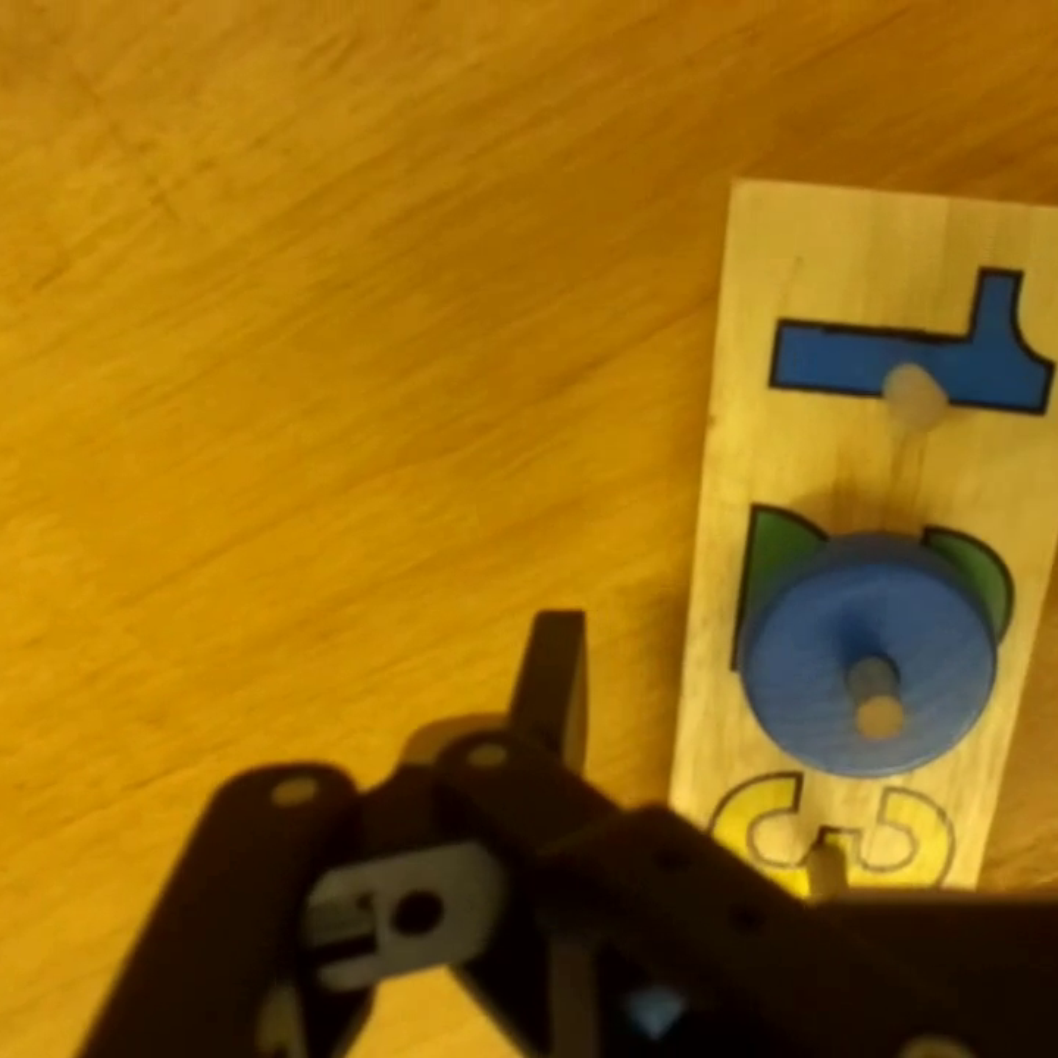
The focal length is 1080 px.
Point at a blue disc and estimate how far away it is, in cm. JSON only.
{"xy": [875, 600], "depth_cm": 15.5}
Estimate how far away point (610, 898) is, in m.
0.087
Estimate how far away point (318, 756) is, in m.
0.194
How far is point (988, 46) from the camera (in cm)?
14.7
